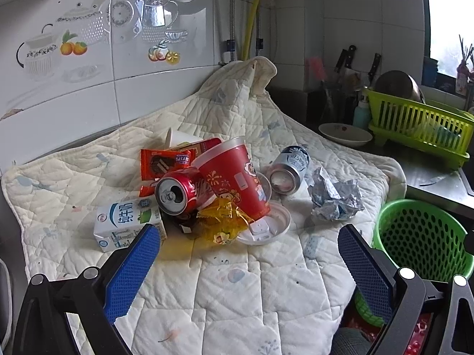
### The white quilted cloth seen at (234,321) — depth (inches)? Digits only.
7.6

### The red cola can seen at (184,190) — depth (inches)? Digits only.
11.2

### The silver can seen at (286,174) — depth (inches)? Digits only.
15.0

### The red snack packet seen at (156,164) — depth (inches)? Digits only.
15.9

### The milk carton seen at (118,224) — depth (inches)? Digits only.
10.4

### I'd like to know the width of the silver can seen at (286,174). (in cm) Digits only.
6.1

